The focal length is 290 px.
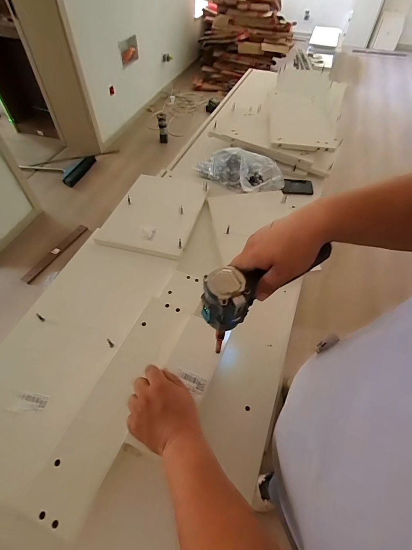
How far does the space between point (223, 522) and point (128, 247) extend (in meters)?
0.657

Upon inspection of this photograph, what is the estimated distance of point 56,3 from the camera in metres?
1.932

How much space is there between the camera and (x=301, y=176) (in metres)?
1.058

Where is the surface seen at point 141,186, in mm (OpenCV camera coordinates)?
(-218, -302, 967)

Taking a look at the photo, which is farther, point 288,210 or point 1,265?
point 1,265

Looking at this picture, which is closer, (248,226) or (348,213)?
(348,213)

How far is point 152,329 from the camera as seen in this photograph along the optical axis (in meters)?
0.601

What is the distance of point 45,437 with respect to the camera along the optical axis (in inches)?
20.78

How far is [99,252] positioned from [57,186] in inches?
80.68

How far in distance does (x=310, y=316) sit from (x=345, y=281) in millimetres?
270

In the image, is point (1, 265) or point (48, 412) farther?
point (1, 265)

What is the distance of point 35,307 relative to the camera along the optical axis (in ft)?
2.303

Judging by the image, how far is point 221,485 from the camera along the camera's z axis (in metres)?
0.339

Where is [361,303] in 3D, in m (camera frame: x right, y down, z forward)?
(0.854, 0.157, 1.576)

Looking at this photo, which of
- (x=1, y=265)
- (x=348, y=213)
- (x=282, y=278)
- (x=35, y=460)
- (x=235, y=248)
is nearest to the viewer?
(x=348, y=213)

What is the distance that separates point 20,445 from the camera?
0.516 meters

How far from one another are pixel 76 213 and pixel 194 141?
164.9cm

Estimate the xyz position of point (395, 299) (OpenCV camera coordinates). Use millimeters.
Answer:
(1014, 127, 1529)

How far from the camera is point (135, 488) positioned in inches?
19.10

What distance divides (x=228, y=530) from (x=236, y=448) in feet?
1.131

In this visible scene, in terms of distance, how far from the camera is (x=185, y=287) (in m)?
0.719

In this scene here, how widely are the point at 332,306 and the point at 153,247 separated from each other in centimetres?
120.7

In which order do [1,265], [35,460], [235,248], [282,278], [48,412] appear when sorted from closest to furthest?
1. [282,278]
2. [35,460]
3. [48,412]
4. [235,248]
5. [1,265]
